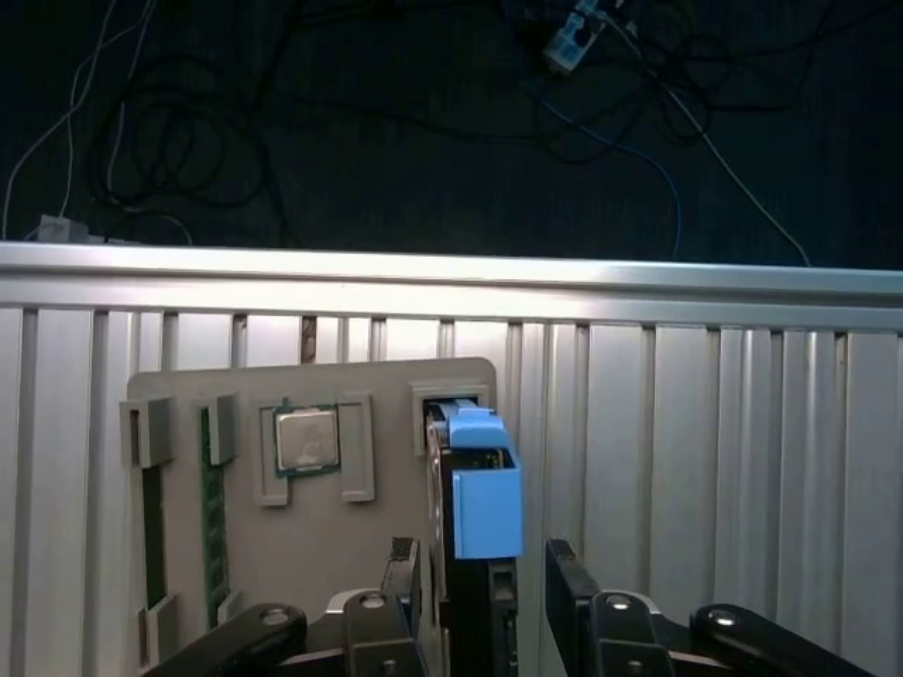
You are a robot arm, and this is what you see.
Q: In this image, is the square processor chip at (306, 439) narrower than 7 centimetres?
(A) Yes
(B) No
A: A
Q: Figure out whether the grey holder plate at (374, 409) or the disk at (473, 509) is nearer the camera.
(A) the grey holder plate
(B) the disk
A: B
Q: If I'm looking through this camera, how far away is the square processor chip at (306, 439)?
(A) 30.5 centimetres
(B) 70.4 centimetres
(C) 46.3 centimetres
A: A
